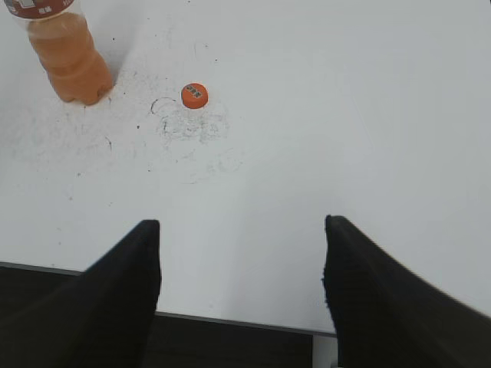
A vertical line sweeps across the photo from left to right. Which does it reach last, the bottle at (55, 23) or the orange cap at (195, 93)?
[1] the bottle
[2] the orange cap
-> 2
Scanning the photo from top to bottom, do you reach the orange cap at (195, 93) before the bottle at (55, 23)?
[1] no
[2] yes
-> 1
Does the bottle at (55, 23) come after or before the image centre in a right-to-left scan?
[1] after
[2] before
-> 1
